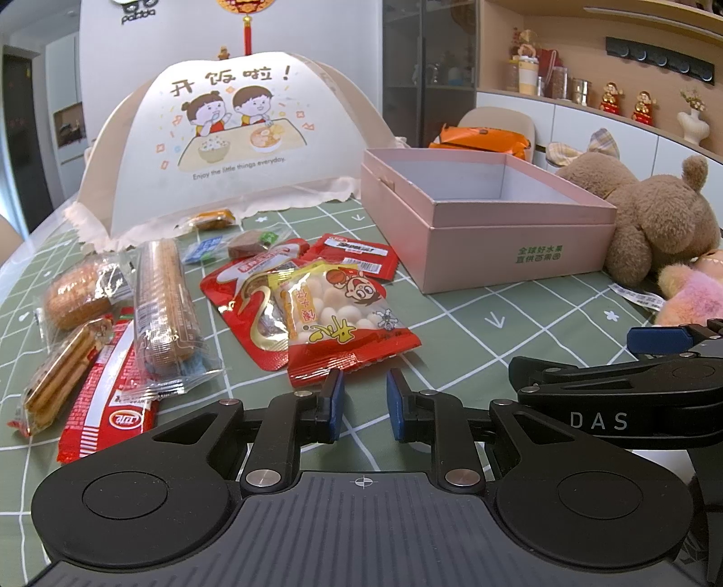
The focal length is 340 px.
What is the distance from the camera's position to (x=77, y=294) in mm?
192

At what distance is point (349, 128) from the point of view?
16.69 inches

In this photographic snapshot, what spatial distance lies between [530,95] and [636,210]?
3.767 ft

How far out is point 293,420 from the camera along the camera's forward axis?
84 mm

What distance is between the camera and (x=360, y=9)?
1527 mm

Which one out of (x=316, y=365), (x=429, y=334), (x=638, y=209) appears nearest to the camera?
(x=316, y=365)

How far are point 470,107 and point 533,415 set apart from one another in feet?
5.31

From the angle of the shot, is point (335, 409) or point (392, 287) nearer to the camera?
point (335, 409)

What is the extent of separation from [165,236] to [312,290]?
0.822ft

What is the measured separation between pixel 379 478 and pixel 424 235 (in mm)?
180

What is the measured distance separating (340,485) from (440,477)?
0.02 metres

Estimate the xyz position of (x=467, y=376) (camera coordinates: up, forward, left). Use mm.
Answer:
(-43, 176, -57)

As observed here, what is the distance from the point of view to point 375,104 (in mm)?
1932

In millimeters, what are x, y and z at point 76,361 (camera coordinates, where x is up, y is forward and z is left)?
(-39, 148, 175)

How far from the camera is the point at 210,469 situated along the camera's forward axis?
0.06 metres

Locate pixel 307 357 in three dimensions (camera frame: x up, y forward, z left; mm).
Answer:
(-31, 172, 29)

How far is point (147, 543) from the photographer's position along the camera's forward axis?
0.117 ft

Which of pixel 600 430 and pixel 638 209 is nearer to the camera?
pixel 600 430

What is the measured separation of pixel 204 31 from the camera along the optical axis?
124.7 centimetres

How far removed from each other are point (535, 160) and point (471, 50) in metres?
0.62

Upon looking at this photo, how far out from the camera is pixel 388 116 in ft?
6.30

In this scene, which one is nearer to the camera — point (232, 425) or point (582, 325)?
point (232, 425)

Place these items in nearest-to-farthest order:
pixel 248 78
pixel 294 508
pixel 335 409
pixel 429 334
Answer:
pixel 294 508 → pixel 335 409 → pixel 429 334 → pixel 248 78
